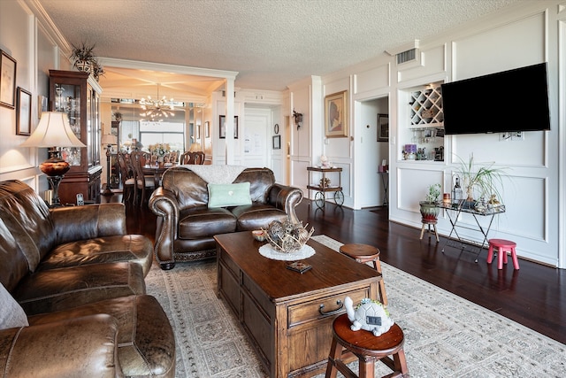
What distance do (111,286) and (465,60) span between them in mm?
4541

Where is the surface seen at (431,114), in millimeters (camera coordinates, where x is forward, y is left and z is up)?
(4832, -2143, 1075)

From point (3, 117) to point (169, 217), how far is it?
1.69 m

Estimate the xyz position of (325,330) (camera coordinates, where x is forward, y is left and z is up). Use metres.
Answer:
(1.65, -0.21, -0.70)

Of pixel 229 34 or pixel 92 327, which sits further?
pixel 229 34

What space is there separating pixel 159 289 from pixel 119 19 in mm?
3352

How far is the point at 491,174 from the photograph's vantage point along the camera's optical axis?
3980 mm

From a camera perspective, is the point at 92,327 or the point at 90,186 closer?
the point at 92,327

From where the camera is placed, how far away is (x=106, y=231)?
249 centimetres

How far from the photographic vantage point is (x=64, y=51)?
5047 mm

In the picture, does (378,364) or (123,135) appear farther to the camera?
(123,135)

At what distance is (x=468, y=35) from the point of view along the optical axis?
413cm

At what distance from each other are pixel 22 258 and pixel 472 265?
3678 mm

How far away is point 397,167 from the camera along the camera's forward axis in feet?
17.5

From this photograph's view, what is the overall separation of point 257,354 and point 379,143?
5.68m

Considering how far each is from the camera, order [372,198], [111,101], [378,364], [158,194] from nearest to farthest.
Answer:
1. [378,364]
2. [158,194]
3. [372,198]
4. [111,101]

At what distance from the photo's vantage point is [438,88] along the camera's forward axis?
4664mm

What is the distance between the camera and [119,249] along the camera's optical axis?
2154 mm

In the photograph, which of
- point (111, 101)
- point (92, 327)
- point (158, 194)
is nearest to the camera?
point (92, 327)

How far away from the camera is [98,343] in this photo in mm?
837

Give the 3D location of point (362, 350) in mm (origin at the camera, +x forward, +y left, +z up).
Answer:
(1224, -290, -590)

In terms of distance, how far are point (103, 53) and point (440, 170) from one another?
5575 mm

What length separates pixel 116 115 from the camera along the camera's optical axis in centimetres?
991
